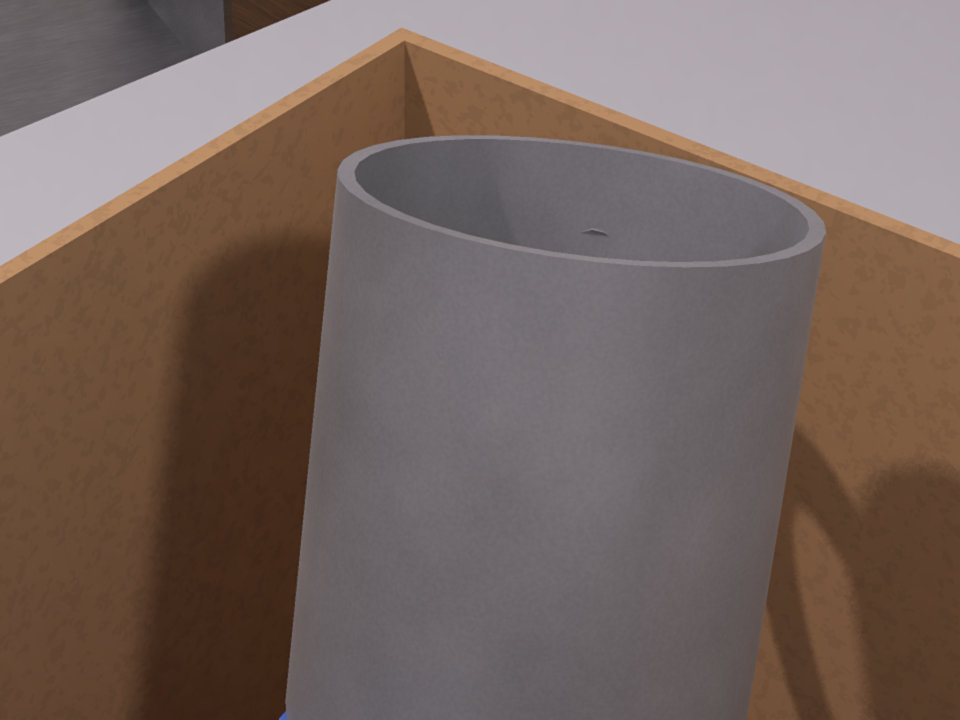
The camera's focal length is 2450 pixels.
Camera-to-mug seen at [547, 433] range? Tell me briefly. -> The depth is 408 mm.
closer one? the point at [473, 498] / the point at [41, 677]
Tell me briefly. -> Should be the point at [473, 498].
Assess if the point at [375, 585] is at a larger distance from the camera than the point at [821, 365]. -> no
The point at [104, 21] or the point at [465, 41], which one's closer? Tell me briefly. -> Going with the point at [465, 41].
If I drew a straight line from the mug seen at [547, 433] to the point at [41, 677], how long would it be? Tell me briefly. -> That's roughly 185 mm.
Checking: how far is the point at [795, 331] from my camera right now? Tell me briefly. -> I'd say 426 mm.
